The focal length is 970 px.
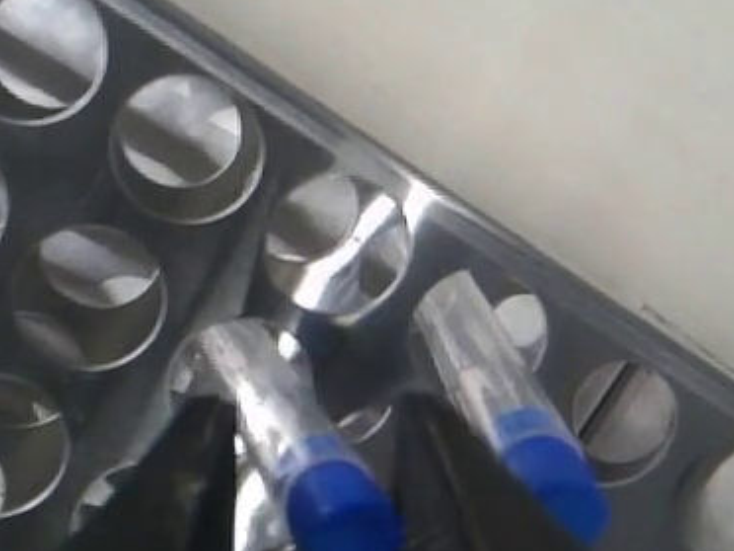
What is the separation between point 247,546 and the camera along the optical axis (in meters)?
0.15

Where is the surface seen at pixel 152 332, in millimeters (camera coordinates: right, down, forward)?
(-31, 8, 142)

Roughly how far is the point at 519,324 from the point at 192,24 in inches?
2.61

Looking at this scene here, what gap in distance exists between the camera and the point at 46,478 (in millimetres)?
145

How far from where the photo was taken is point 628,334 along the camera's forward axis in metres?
0.15

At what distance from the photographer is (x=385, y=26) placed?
224mm

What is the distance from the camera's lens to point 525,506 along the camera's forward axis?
0.09m

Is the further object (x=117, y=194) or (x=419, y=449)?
(x=117, y=194)

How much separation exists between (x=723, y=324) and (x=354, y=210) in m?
0.15

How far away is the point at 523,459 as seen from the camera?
4.79 inches

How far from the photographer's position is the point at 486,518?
0.09 m

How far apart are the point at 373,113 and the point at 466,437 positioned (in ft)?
0.44

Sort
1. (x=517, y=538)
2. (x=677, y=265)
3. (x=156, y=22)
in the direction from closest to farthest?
(x=517, y=538), (x=156, y=22), (x=677, y=265)

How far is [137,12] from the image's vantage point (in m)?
0.13

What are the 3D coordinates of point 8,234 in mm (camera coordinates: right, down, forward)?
(-50, -6, 134)

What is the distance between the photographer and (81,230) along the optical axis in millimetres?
137

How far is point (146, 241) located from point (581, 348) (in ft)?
0.22

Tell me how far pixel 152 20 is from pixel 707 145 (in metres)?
0.16

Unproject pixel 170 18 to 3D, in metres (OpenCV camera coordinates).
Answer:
(-0.027, -0.035, 0.131)

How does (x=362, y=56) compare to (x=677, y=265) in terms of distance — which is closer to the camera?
(x=362, y=56)

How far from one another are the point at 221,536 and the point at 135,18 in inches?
2.71

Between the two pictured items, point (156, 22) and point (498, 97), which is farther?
point (498, 97)

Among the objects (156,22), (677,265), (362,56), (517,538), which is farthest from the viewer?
(677,265)
